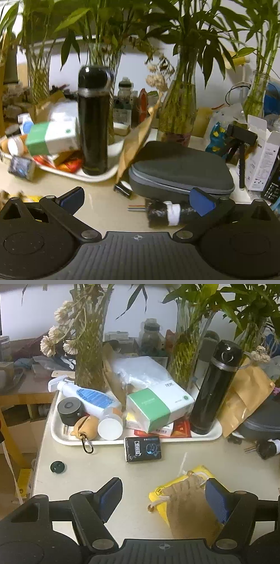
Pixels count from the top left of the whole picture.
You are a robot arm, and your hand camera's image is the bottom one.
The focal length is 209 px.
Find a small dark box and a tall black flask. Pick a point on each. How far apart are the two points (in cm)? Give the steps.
Small dark box: pixel (142, 449), depth ≈ 42.0 cm
Tall black flask: pixel (212, 388), depth ≈ 45.1 cm
Offset in the image plane ≈ 20.4 cm
Depth offset = 45.1 - 42.0 = 3.1 cm
Distance = √(offset in the image plane² + depth offset²) = √(20.4² + 3.1²) = 20.6 cm
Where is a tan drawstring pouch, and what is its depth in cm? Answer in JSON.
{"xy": [188, 508], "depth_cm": 32.7}
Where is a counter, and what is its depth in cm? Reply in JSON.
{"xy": [222, 452], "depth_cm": 50.9}
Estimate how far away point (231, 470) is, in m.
0.473
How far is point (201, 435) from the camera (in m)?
0.536
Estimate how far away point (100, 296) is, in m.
0.378
